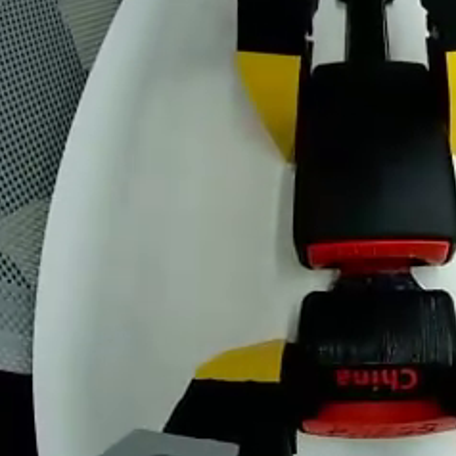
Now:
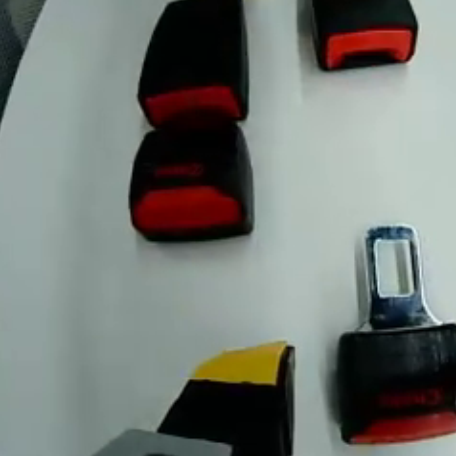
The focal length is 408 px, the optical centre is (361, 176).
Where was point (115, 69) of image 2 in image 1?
[230, 143]
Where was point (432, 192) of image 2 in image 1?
out of view
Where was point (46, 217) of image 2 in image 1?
[137, 354]
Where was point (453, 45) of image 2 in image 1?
out of view
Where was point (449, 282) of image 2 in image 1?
out of view
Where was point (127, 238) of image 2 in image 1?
hidden
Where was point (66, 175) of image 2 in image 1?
[162, 298]
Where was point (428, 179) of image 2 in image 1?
out of view
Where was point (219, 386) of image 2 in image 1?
on the gripper
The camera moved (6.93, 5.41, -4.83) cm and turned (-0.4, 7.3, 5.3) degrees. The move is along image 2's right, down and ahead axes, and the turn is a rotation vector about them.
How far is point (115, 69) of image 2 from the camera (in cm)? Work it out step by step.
Match in image 1: (230, 143)
Lens distortion: too large to triangulate
Estimated depth ≈ 20.3 cm
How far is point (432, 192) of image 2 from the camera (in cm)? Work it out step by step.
Match in image 1: out of view, so can't triangulate
Estimated depth ≈ 19.0 cm
